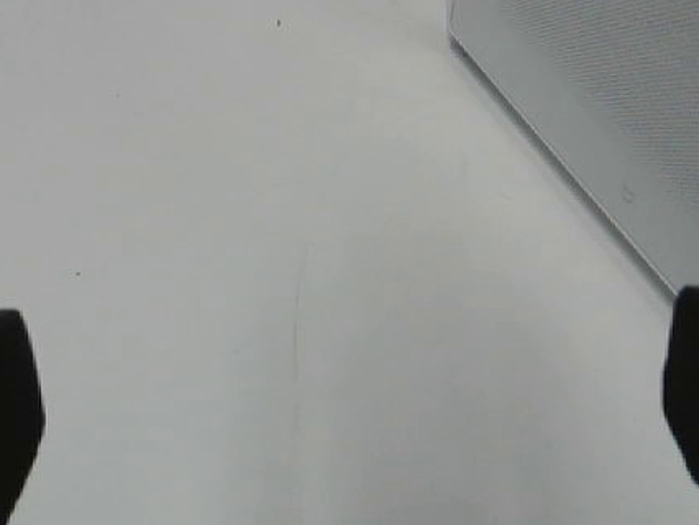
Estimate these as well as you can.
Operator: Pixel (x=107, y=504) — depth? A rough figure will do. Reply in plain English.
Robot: About 14 inches.
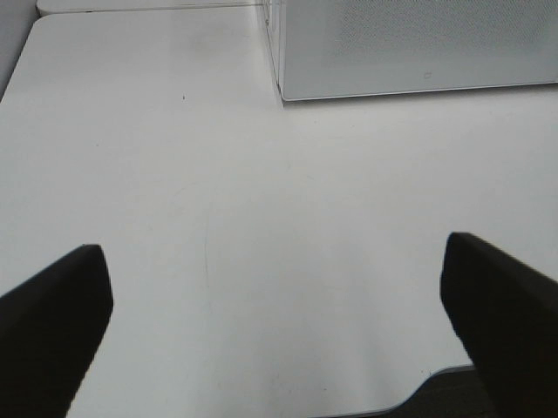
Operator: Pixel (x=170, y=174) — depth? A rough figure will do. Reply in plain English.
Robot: About 19 inches.
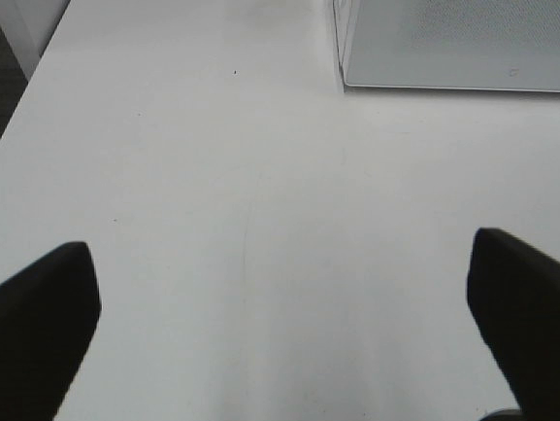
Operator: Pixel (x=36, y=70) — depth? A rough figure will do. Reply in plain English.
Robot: About 21 inches.
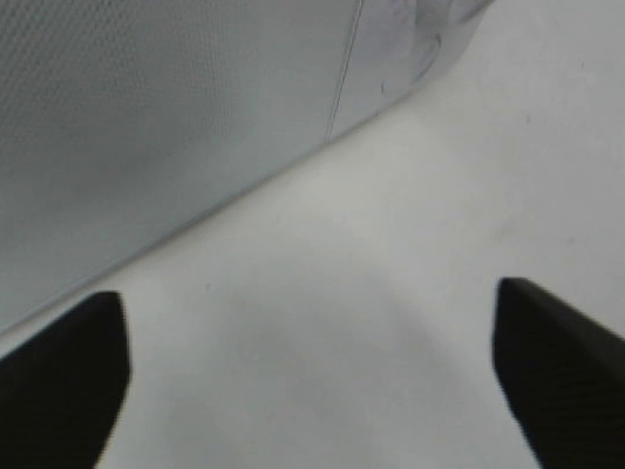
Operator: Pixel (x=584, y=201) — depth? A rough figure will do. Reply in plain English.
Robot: About 12 inches.
